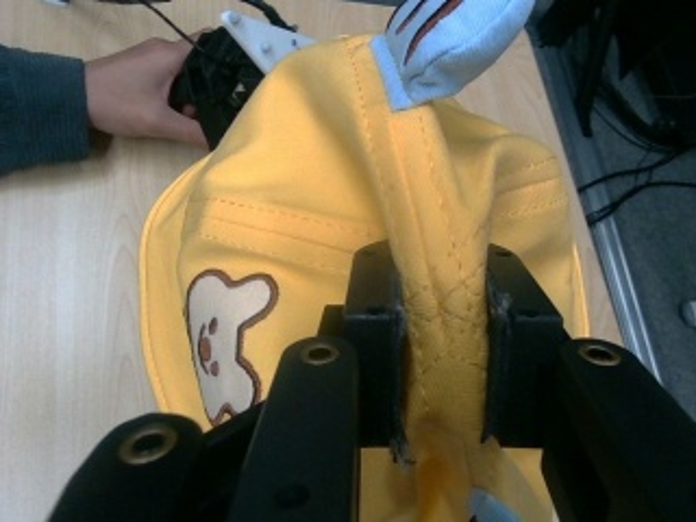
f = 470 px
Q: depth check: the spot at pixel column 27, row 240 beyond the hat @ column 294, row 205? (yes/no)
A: yes
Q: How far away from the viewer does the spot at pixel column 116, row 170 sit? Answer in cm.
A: 41.6 centimeters
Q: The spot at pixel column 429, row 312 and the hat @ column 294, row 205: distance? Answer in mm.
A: 51 millimeters
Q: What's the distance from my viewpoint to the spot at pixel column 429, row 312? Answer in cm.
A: 8.6 centimeters
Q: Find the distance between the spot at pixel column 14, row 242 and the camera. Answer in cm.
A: 38.1 centimeters
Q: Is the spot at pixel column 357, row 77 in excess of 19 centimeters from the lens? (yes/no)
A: no
